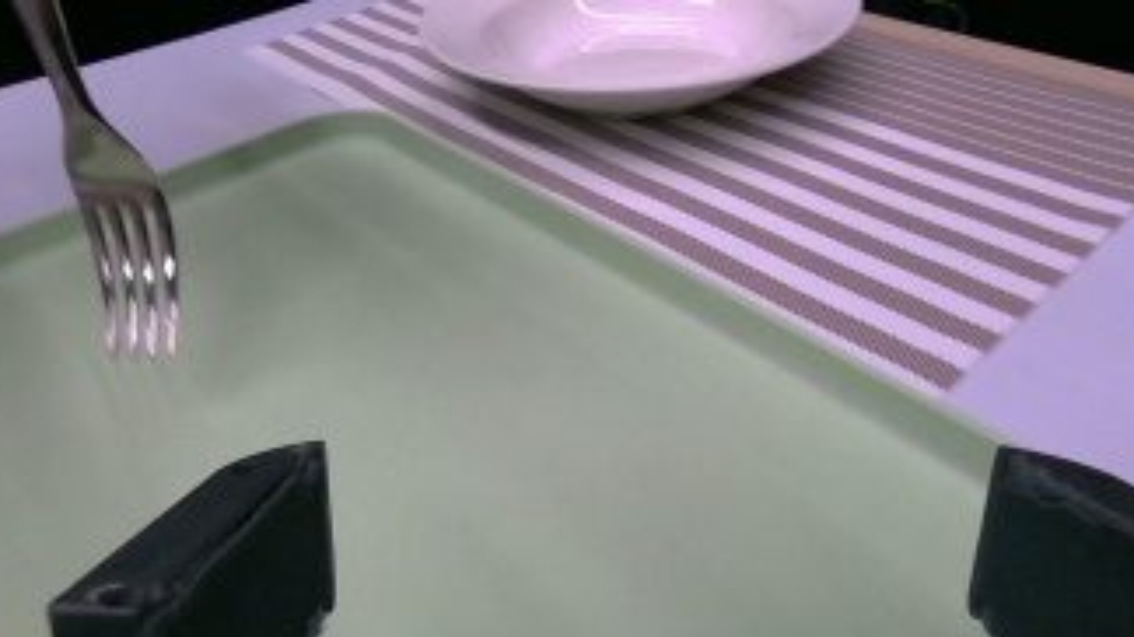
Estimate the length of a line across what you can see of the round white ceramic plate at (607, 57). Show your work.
True span: about 15.8 cm
Opposite edges: (435, 57), (806, 57)
Span in pixels = 806 - 435 = 371 px
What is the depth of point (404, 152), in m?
0.340
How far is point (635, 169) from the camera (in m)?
0.323
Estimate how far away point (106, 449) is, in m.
0.224
